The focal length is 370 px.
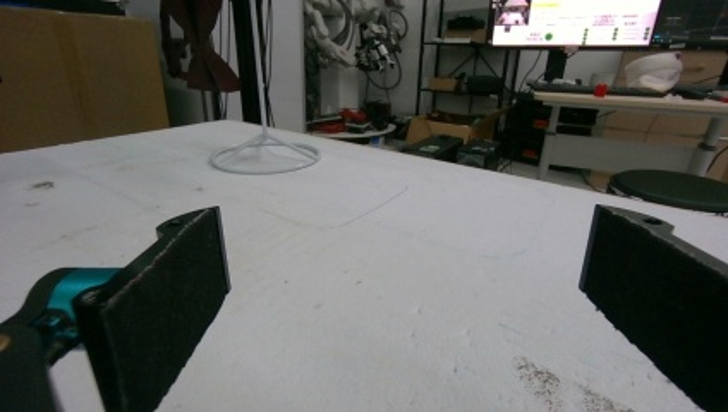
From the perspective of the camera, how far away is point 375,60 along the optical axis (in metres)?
3.032

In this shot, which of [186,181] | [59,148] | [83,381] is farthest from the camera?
[59,148]

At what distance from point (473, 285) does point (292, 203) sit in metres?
0.183

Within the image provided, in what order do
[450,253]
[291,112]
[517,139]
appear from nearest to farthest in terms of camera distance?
[450,253]
[291,112]
[517,139]

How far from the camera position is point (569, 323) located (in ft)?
0.648

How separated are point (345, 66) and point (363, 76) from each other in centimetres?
58.9

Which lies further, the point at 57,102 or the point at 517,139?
the point at 517,139

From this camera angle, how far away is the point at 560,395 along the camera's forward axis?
157 mm

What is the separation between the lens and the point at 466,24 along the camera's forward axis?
2.936 metres

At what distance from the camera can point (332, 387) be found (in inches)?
6.26

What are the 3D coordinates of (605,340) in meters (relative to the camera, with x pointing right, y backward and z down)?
(0.122, -0.186, 0.068)

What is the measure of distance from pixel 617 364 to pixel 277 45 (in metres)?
2.480

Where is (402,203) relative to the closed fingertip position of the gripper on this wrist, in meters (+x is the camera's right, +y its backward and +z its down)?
(0.028, -0.236, -0.008)

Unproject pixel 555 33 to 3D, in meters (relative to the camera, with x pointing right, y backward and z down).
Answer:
(0.774, -1.495, -0.694)

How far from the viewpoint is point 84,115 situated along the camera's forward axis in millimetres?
1683

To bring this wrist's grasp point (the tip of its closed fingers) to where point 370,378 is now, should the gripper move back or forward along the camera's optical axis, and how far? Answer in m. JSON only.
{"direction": "forward", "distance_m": 0.051}

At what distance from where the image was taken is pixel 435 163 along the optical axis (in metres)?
0.467

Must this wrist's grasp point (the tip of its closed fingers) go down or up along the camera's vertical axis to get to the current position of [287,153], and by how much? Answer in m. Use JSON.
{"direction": "up", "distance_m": 0.076}

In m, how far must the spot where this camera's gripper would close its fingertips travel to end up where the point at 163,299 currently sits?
0.065

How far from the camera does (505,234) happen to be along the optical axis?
29.3 cm

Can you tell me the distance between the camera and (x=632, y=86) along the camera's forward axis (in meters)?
1.444

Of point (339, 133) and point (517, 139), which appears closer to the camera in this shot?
point (517, 139)

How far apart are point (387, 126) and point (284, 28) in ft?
4.086

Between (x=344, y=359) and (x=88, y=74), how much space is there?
202.0cm

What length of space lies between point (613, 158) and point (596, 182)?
2.124 ft

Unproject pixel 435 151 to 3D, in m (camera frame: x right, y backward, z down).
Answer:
(0.321, -1.675, -0.240)

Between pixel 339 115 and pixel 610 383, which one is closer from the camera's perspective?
pixel 610 383
